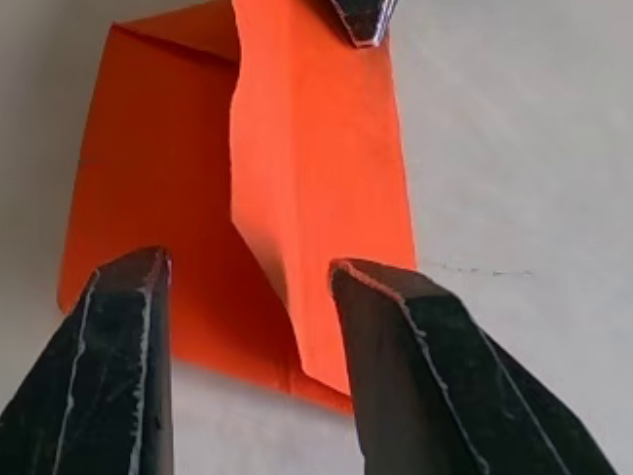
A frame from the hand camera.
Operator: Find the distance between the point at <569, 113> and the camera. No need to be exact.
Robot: 24 centimetres
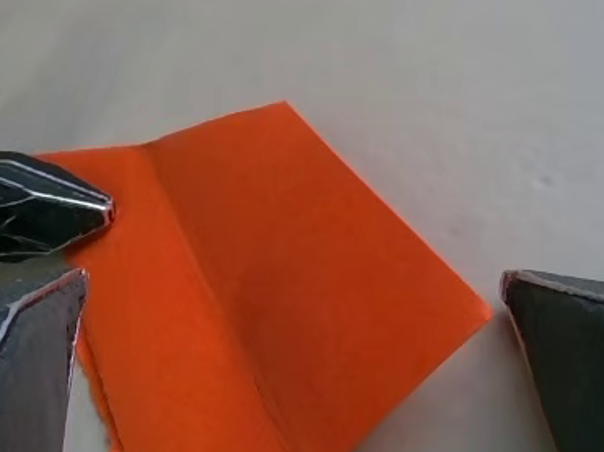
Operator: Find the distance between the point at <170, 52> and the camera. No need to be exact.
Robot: 20 centimetres
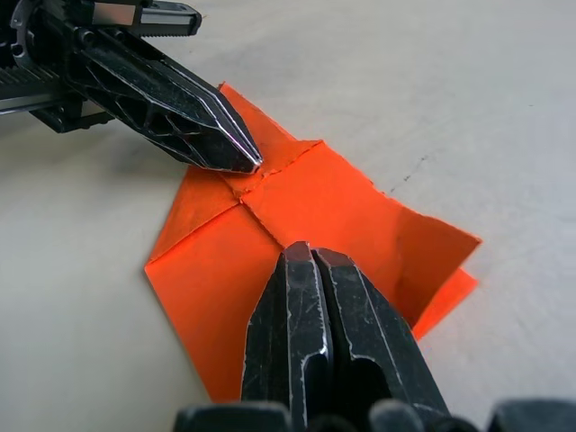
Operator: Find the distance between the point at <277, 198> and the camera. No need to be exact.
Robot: 12 centimetres
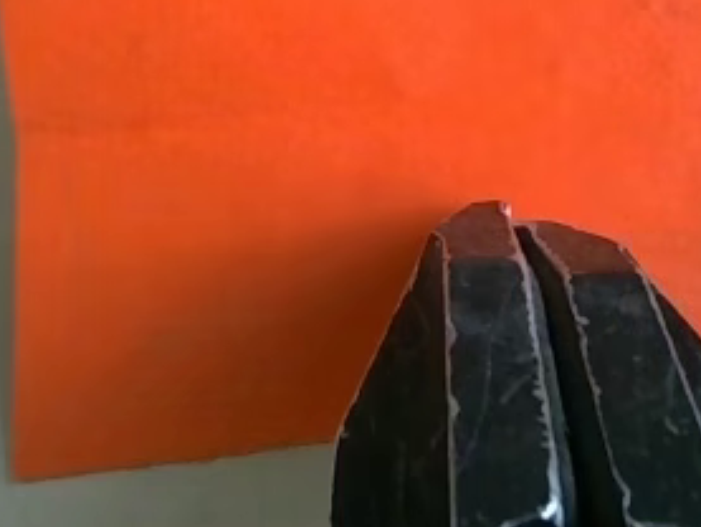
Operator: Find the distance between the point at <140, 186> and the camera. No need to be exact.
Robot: 11 centimetres
